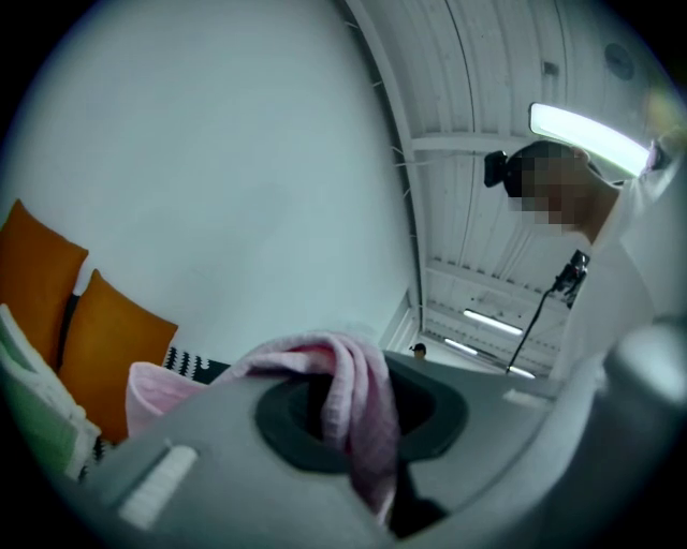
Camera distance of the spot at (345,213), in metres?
1.25 meters.
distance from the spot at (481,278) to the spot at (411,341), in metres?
4.69 meters.
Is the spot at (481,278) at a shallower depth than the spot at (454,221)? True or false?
False.
